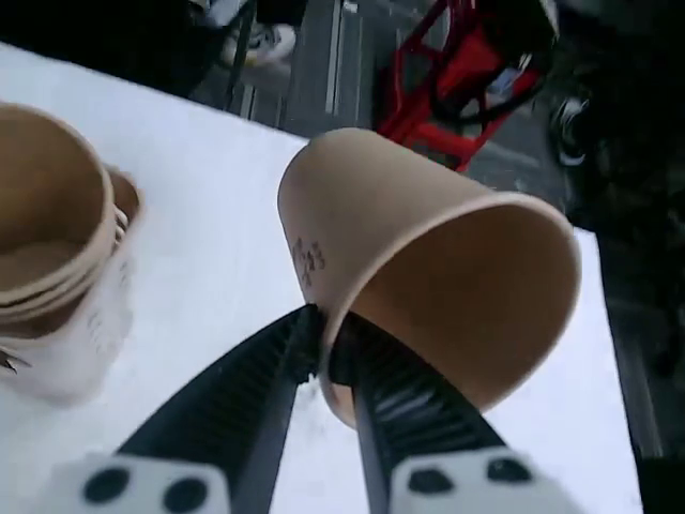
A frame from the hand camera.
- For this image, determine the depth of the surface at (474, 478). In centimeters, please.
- 7.6 centimeters
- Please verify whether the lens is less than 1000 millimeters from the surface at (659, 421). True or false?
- false
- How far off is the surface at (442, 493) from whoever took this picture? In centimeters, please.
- 7.4 centimeters
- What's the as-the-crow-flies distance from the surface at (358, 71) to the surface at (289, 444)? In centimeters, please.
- 141.2 centimeters
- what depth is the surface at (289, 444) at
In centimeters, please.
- 32.8 centimeters
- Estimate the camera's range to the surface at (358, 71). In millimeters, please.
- 1550 millimeters
